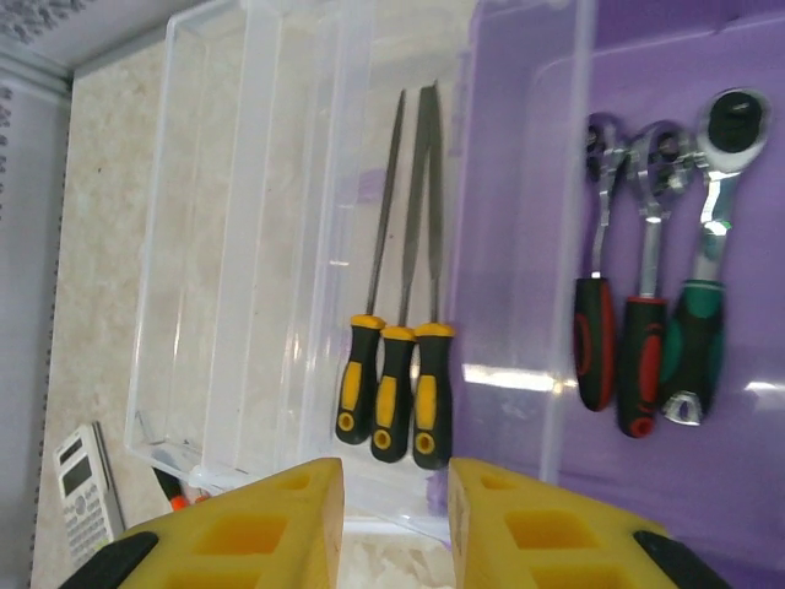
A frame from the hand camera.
Which direction, left or right, in the camera's frame, would you tell someone to slide the red-and-black handle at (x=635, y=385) so it sits level with the gripper side to side? left
Poking the red-and-black handle so it moves away from the image's vertical centre line: left or right side? left
